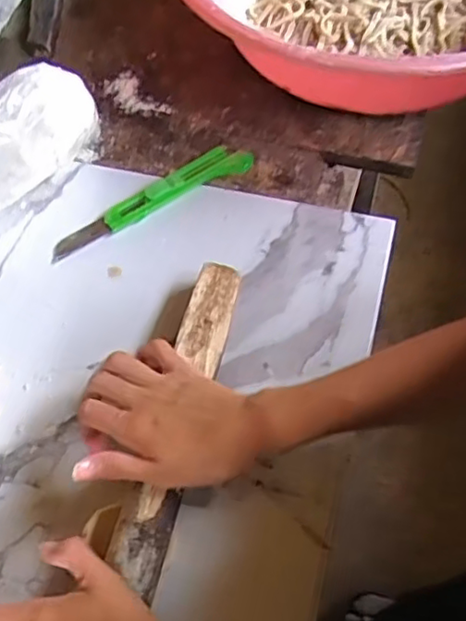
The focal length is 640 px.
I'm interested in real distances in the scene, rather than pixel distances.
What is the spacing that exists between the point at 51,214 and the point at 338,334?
27.7cm

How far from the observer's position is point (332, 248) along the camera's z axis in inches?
21.07

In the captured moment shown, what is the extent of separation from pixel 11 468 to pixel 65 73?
13.31 inches

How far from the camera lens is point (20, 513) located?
45.0cm

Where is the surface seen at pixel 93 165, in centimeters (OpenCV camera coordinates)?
(-12.9, -13.4, 59.2)

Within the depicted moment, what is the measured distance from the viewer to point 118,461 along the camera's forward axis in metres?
0.40

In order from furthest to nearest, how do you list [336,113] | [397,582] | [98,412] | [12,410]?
[397,582], [336,113], [12,410], [98,412]

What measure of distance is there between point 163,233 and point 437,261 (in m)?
1.13

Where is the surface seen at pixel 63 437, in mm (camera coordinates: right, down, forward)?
(-126, 94, 473)

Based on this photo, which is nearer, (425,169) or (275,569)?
(275,569)

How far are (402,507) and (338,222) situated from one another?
87.3 cm

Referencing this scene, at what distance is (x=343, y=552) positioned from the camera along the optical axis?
4.099 feet

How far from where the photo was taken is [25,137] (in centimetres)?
53.2

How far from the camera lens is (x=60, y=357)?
504 mm

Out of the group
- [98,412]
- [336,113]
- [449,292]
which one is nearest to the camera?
[98,412]

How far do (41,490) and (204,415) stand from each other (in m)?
0.14

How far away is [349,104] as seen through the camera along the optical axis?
576 mm

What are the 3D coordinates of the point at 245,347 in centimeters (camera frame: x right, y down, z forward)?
(1.0, 2.9, 49.4)

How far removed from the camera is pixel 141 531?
0.40 m

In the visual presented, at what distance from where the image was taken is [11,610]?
1.202 feet

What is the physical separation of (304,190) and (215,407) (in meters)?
0.25

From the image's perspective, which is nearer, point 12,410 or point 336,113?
point 12,410

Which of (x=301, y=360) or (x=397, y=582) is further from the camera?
(x=397, y=582)
